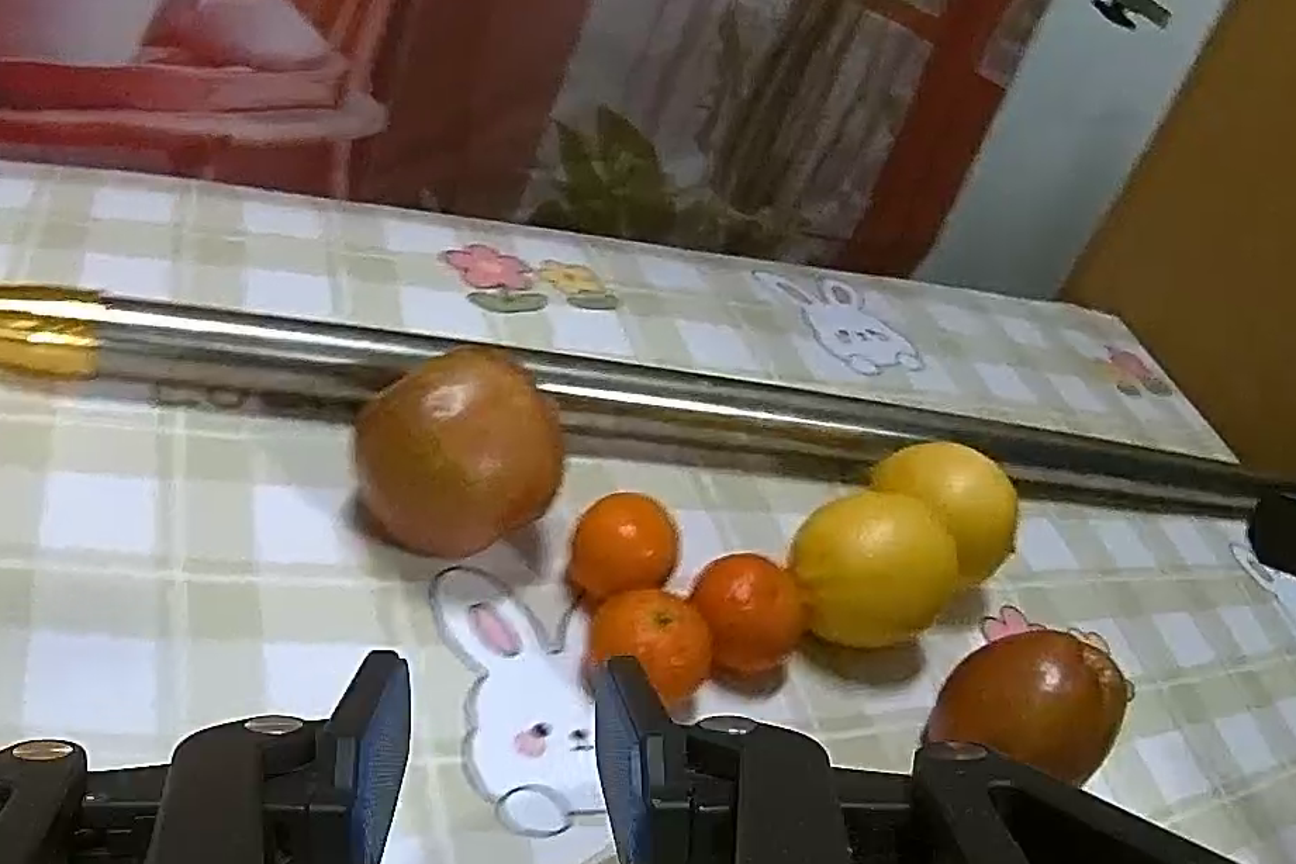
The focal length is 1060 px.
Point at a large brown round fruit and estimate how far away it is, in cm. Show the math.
Pixel: (456, 448)
Opposite edges: (363, 506), (550, 402)
Span in the image = sqrt((550 - 363)^2 + (506 - 402)^2) = 214 px
Real span ≈ 6.4 cm
Depth = focal length * real span / span in the image = 1060 * 6.4 / 214 = 31.7 cm
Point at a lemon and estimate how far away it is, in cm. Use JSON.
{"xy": [870, 562], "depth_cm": 32.9}
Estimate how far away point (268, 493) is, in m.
0.334
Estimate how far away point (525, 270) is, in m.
0.487
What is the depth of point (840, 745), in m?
0.322
